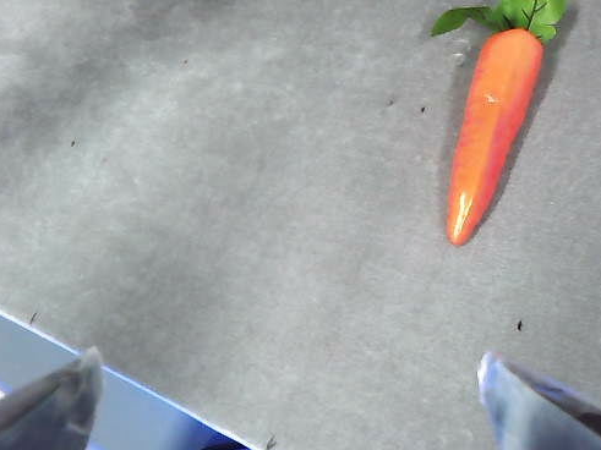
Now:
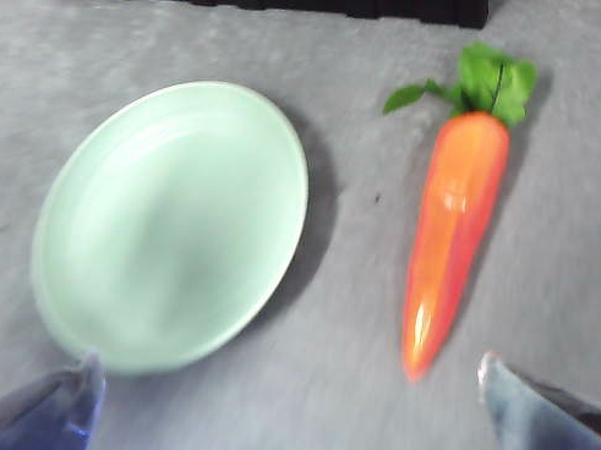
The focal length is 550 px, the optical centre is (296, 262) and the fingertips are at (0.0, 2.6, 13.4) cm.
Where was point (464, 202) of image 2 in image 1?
[504, 101]
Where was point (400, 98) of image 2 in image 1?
[446, 22]
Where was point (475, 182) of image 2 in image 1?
[514, 86]
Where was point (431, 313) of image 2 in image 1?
[474, 190]
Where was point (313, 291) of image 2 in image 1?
[366, 184]
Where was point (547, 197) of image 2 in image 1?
[573, 104]
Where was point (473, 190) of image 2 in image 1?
[511, 92]
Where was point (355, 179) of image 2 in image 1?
[403, 94]
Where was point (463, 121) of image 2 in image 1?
[504, 35]
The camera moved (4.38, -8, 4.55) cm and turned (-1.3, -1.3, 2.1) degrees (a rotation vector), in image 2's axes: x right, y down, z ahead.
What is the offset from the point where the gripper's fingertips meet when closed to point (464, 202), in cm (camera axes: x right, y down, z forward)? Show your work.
Same point in image 1: (504, 101)
Lens distortion: small
Corrected for the turn = (504, 101) rotated by (1.3, 1.3, -2.1) degrees = (514, 78)
Parallax in y = 78 − 202 = -124 px
Pixels from centre = 78 − 262 = -184 px
Depth = (focal length × move down − pixels from centre × move ahead) ÷ parallax = (550 × (-8) − (-184) × 4.55) ÷ (-124) = (-4400 − (-837.2)) ÷ (-124) = -3562.8 ÷ (-124) = 28.7 cm
Right of the camera = (x − centre x) × depth ÷ focal length = (464 − 296) × 28.7 ÷ 550 = 8.8 cm
Down from the camera = (y − centre y) × depth ÷ focal length = (202 − 262) × 28.7 ÷ 550 = -3.1 cm
Offset = (right, down, depth) − fingertips = (8.8, -3.1, 28.7) − (0.0, 2.6, 13.4) = (8.8, -5.7, 15.3) cm
Between the fingers? no
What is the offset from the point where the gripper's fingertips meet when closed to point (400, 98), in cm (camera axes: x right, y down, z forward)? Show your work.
Same point in image 1: (446, 22)
Lens distortion: small
Corrected for the turn = (446, 22) rotated by (1.3, 1.3, -2.1) degrees = (452, 0)
Parallax in y = 0 − 98 = -98 px
Pixels from centre = 0 − 262 = -262 px
Depth = (focal length × move down − pixels from centre × move ahead) ÷ parallax = (550 × (-8) − (-262) × 4.55) ÷ (-98) = (-4400 − (-1192.1)) ÷ (-98) = -3207.9 ÷ (-98) = 32.7 cm
Right of the camera = (x − centre x) × depth ÷ focal length = (400 − 296) × 32.7 ÷ 550 = 6.2 cm
Down from the camera = (y − centre y) × depth ÷ focal length = (98 − 262) × 32.7 ÷ 550 = -9.8 cm
Offset = (right, down, depth) − fingertips = (6.2, -9.8, 32.7) − (0.0, 2.6, 13.4) = (6.2, -12.4, 19.3) cm
Between the fingers? no
